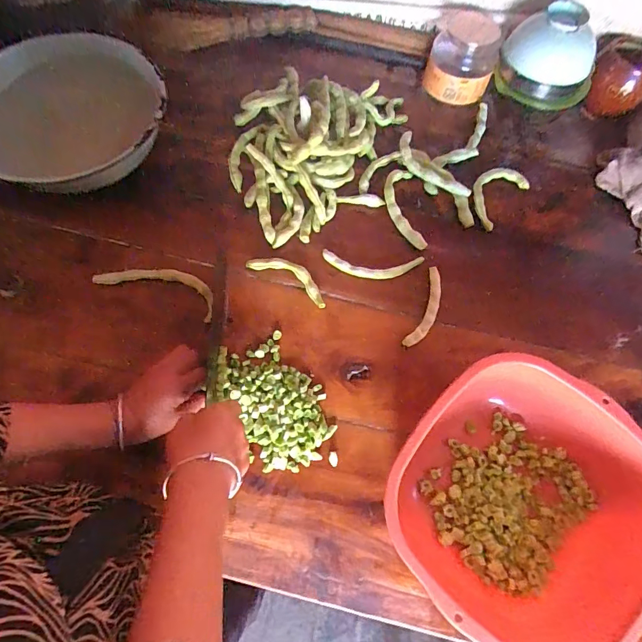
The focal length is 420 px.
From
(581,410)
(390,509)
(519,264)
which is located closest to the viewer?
(390,509)

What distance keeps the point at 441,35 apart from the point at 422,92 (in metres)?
0.083

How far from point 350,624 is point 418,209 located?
1063 millimetres

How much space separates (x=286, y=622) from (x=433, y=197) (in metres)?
1.087

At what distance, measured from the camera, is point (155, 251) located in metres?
0.620

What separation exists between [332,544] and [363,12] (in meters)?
0.826

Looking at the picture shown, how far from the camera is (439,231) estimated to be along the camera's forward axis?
2.035 ft

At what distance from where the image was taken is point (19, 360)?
21.68 inches

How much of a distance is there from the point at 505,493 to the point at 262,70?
0.739 meters

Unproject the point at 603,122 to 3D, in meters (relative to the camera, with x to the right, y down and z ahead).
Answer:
(0.461, -0.324, 0.691)

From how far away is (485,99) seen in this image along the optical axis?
723 mm

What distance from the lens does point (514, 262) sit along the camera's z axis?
609 millimetres

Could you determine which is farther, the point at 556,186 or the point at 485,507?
the point at 556,186

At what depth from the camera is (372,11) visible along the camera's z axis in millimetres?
719

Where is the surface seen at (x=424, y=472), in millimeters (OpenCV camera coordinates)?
(127, 187, 522)

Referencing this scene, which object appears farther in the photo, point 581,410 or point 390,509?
point 581,410

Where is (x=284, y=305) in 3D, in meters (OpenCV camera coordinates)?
(-0.051, -0.021, 0.581)

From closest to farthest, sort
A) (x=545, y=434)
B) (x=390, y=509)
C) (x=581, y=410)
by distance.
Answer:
(x=390, y=509) → (x=581, y=410) → (x=545, y=434)

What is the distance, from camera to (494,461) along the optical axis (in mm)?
519

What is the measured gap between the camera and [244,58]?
70.0 centimetres

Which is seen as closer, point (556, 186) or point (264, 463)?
point (264, 463)

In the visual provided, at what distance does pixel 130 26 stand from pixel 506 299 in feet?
2.590

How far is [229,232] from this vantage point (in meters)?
0.616
